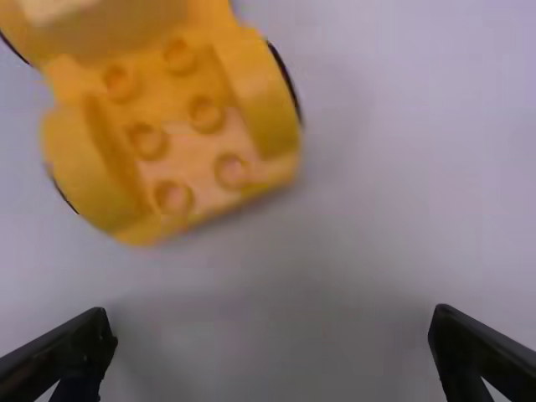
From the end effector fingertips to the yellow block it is 0.061 metres.
